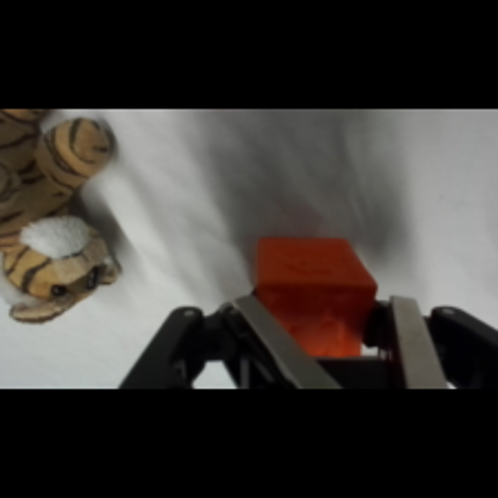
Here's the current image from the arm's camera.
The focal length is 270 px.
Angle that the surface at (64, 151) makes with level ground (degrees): 9 deg
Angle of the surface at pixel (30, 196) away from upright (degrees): 7 deg
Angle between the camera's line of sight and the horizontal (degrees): 65 deg
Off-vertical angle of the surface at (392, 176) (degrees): 90 deg
